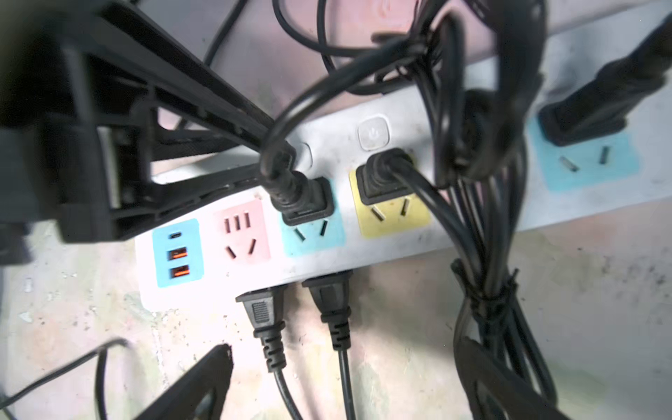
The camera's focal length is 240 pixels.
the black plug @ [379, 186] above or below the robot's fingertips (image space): above
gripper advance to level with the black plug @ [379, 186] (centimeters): 4.1
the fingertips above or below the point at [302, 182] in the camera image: below
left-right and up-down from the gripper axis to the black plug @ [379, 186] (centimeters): 1.8 right and 5.1 up
